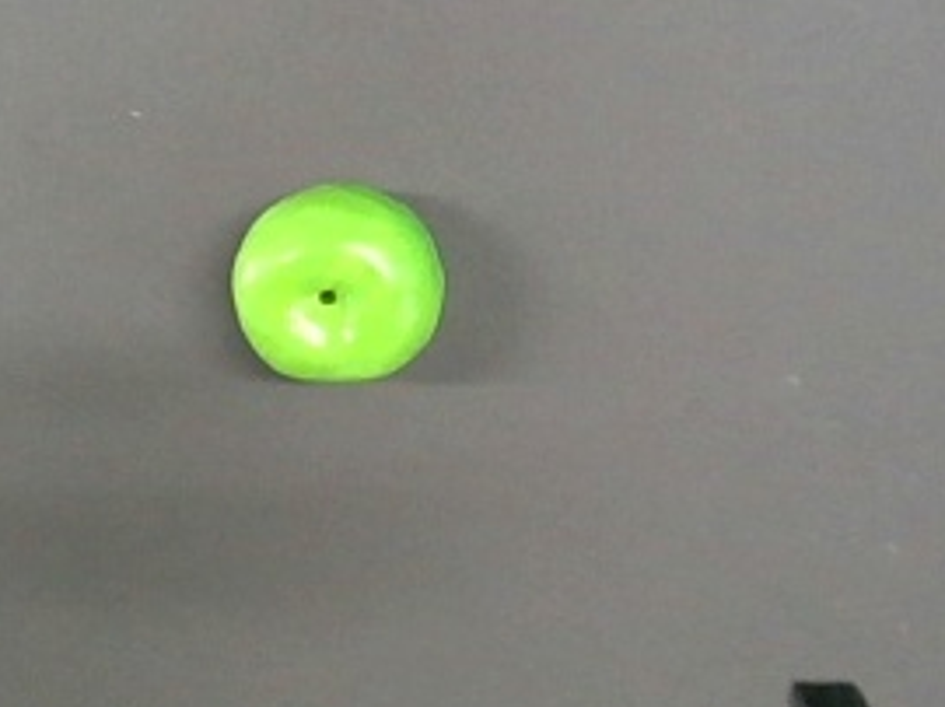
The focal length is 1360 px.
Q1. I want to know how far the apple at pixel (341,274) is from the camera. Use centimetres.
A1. around 49.1 cm

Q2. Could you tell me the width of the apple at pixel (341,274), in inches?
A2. around 3.0 in

